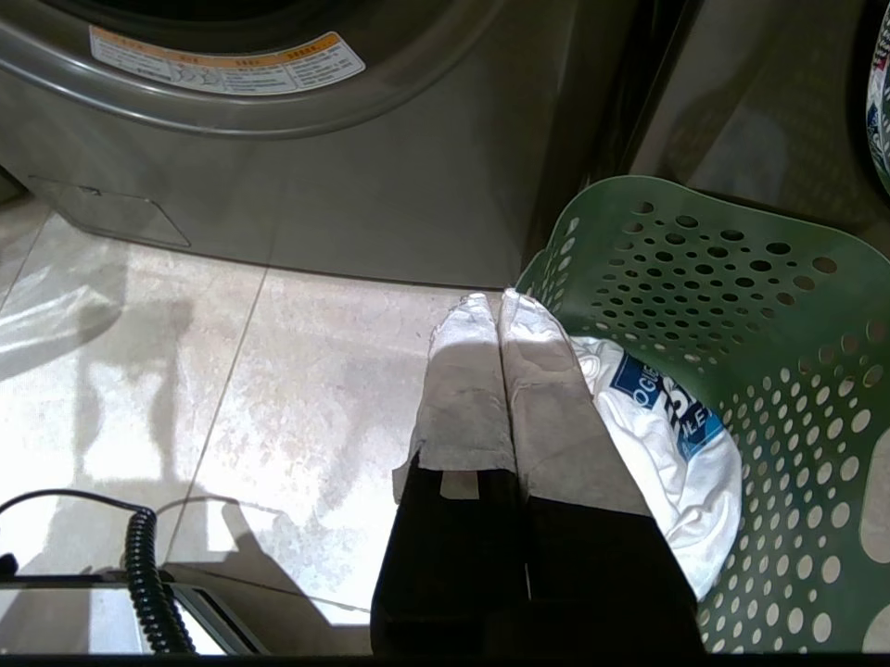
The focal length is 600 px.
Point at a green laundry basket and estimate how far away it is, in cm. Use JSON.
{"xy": [787, 390], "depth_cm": 58.5}
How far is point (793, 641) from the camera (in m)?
0.43
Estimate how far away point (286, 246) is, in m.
0.74
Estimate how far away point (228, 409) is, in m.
0.75
